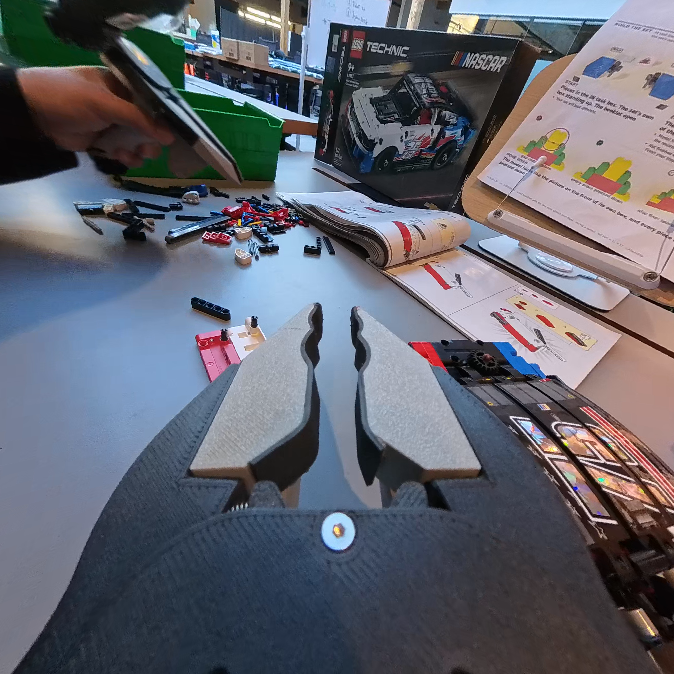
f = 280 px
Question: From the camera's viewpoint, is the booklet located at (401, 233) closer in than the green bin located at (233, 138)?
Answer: Yes.

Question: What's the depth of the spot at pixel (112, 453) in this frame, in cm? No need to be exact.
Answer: 16cm.

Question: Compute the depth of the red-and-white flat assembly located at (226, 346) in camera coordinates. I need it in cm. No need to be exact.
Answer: 22cm.

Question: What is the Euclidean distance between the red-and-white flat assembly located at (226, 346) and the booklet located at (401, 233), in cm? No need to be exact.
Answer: 27cm.

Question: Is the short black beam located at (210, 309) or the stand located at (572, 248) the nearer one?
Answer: The short black beam.

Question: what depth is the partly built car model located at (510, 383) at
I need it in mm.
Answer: 176mm.

